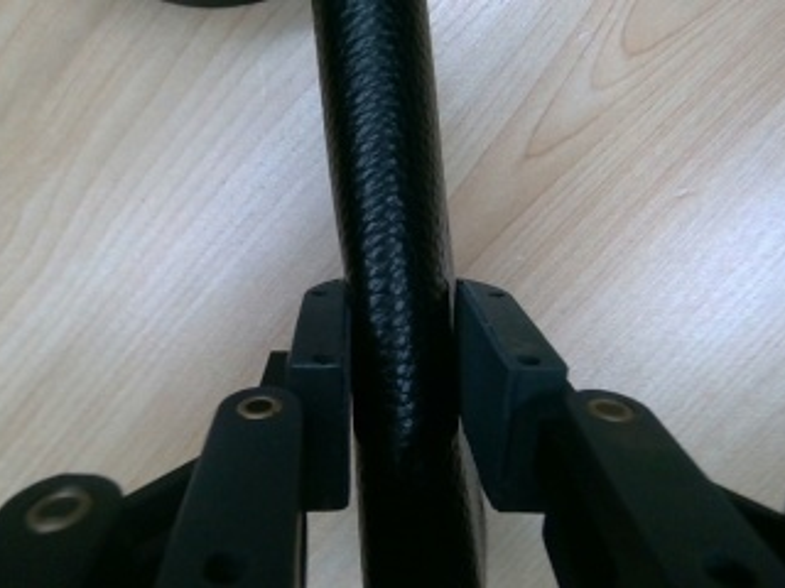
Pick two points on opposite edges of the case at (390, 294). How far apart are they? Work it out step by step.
Physical span: about 2.1 cm
Opposite edges: (348, 298), (456, 288)
Apparent span = sqrt((456 - 348)^2 + (298 - 288)^2) = 108 px
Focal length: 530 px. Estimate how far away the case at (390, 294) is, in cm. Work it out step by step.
Depth = focal length * physical span / apparent span = 530 * 2.1 / 108 = 10.3 cm
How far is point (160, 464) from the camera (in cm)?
18.9
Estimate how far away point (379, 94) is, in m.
0.097
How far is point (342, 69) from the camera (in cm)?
9.8
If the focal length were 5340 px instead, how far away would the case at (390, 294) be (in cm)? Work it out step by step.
Depth = focal length * physical span / apparent span = 5340 * 2.1 / 108 = 103.8 cm
